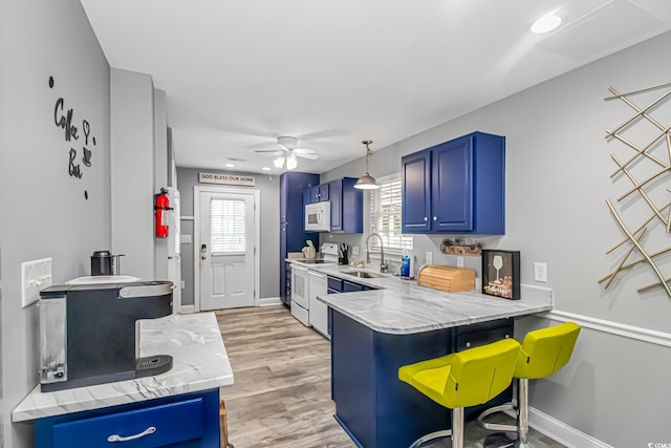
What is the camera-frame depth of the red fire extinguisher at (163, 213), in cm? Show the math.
Edges: (162, 188), (164, 238)
Physical size across the view ≈ 34.4 cm
Apparent size = √((164 − 162)² + (238 − 188)²) = 50 px
Focal length ≈ 330 px
Depth = focal length × physical size / apparent size = 330 × 34.4 / 50 = 227.0 cm
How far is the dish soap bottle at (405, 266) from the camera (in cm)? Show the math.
Edges: (405, 254), (405, 277)
Physical size across the view ≈ 24.5 cm
Apparent size = 277 − 254 = 23 px
Depth = focal length × physical size / apparent size = 330 × 24.5 / 23 = 351.5 cm
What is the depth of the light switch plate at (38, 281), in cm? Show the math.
Edges: (36, 259), (36, 302)
Physical size across the view ≈ 13.7 cm
Apparent size = 302 − 259 = 43 px
Depth = focal length × physical size / apparent size = 330 × 13.7 / 43 = 105.1 cm
